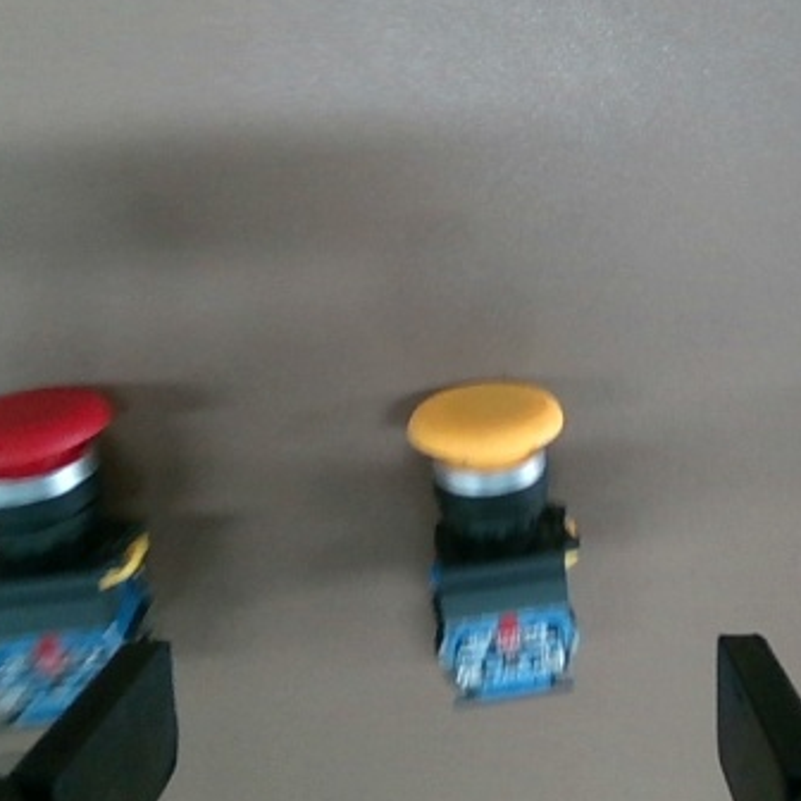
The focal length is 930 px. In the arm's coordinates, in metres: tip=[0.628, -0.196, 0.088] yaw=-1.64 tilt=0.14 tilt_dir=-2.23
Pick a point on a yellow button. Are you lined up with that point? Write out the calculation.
Yellow button: pixel (487, 423)
Spot straight below the gripper: (426, 491)
Offset right in the image ≈ 0.016 m
Offset up in the image ≈ 0.018 m
Image right, in the arm's axes = (cos(yaw), sin(yaw)) = (cos(-1.64), sin(-1.64)) = (-0.069, -0.998)
Image up, in the arm's axes = (-sin(yaw), cos(yaw)) = (0.998, -0.069)
Move = offset right × image right + offset up × image up = 0.016 × (-0.069, -0.998) + 0.018 × (0.998, -0.069) = (0.017, -0.017) m
Goal = tip + move = (0.628, -0.196) + (0.017, -0.017) = (0.645, -0.213) m
Distance to move = √(0.017² + (-0.017)²) = 0.024 m
Lined up (within 0.02 m)? 0.024 ≥ 0.02, so no
